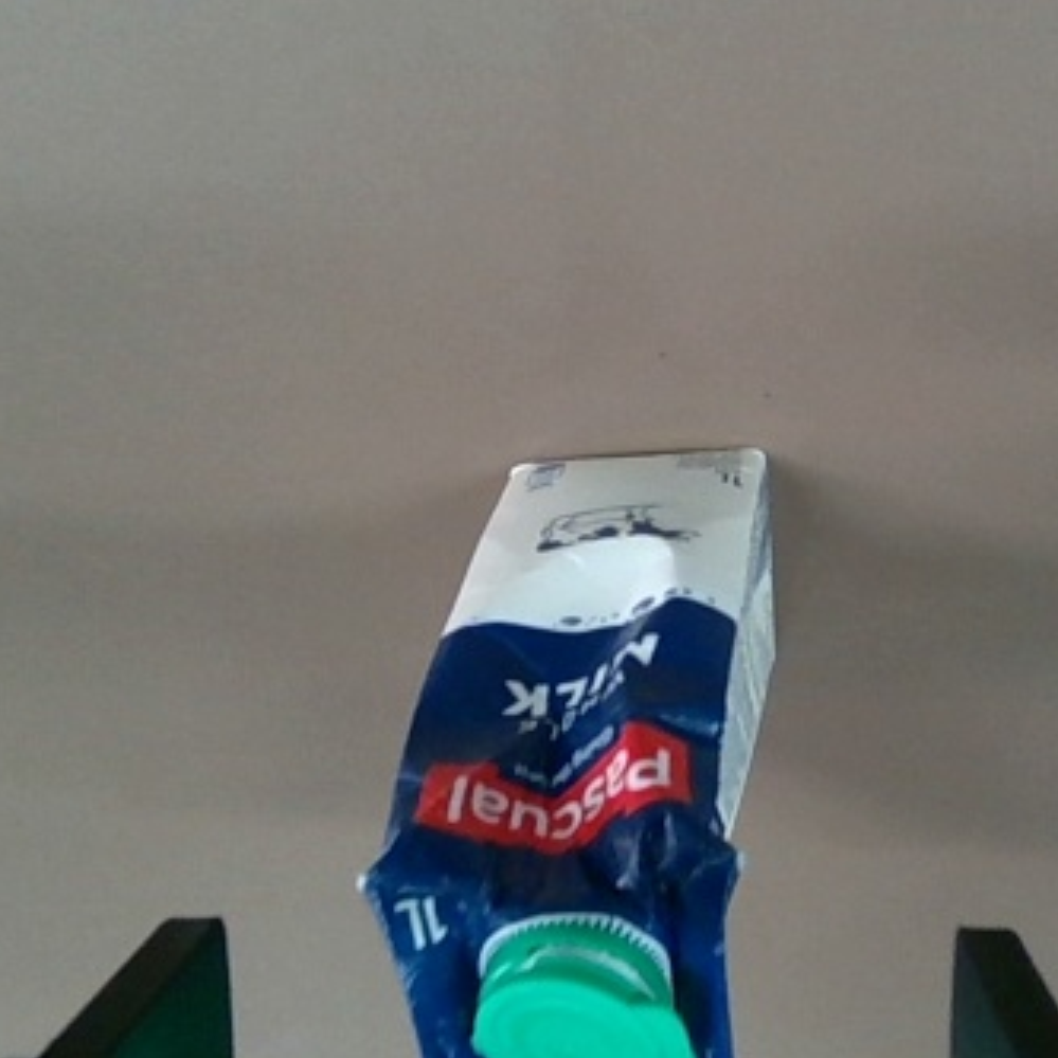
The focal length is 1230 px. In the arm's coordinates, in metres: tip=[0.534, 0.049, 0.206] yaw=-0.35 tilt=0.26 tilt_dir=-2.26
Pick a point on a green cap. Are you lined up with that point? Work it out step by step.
Green cap: at (583, 1027)
Going straight down, the gripper lands at: (641, 771)
Offset right in the picture: about -0.006 m
Offset up in the picture: about -0.027 m
Picture right, in the arm's axes = (cos(yaw), sin(yaw)) = (cos(-0.35), sin(-0.35)) = (0.939, -0.343)
Picture up, in the arm's axes = (-sin(yaw), cos(yaw)) = (0.343, 0.939)
Move = offset right * picture right + offset up * picture up = -0.006 * (0.939, -0.343) + (-0.027) * (0.343, 0.939) = (-0.015, -0.023) m
Target = tip + move = (0.534, 0.049) + (-0.015, -0.023) = (0.519, 0.026) m
Length of the move = sqrt((-0.015)^2 + (-0.023)^2) = 0.027 m
Lined up (within 0.02 m)? 0.027 >= 0.02, so no
